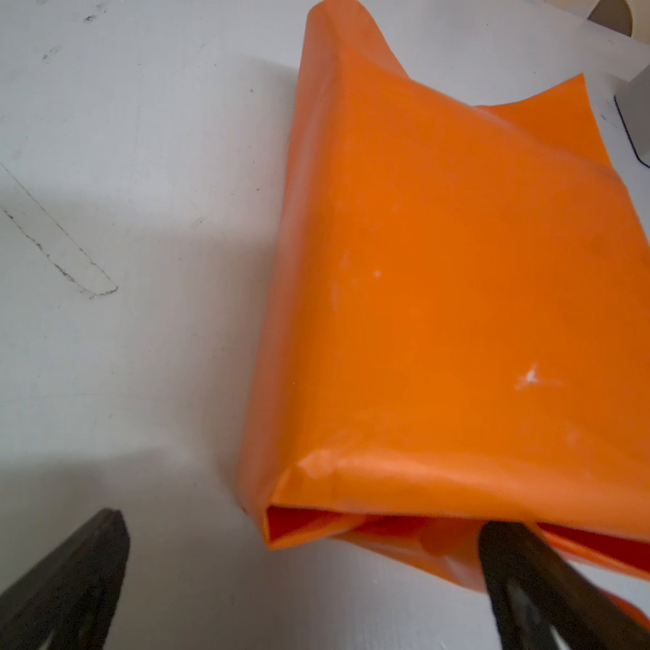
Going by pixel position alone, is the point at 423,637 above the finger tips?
No.
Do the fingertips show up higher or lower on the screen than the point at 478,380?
Lower.
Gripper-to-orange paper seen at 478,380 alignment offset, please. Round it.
5 cm to the right, 3 cm up.
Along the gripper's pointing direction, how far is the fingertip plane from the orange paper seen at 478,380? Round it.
About 2 cm.
